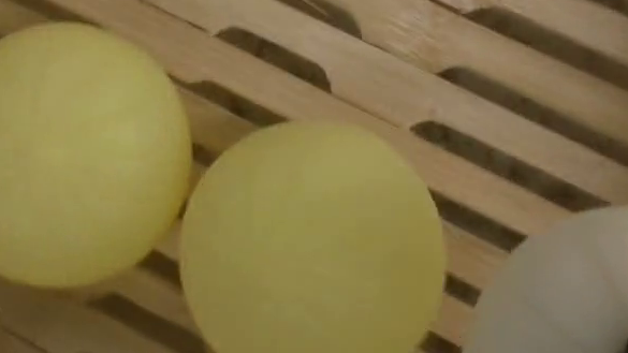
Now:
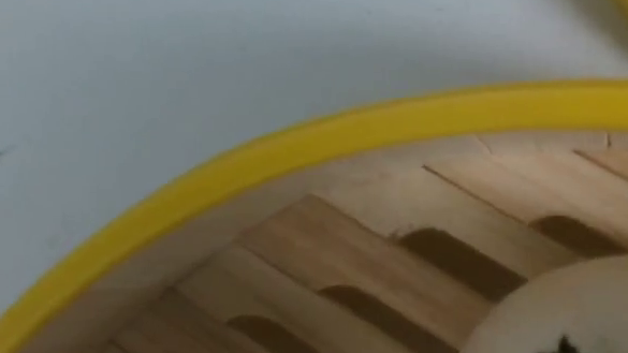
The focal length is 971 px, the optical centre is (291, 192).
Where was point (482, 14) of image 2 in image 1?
out of view
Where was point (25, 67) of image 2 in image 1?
out of view
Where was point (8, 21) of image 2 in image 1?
out of view
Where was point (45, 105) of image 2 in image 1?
out of view
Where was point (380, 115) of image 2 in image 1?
out of view
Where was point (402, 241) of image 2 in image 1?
out of view
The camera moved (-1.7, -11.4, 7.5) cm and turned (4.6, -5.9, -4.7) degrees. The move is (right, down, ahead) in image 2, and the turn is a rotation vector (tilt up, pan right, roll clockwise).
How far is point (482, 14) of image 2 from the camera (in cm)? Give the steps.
Match in image 1: out of view, so can't triangulate
Depth by eye ≈ 18.6 cm
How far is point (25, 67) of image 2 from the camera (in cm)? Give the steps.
Match in image 1: out of view, so can't triangulate
Depth by eye ≈ 21.8 cm
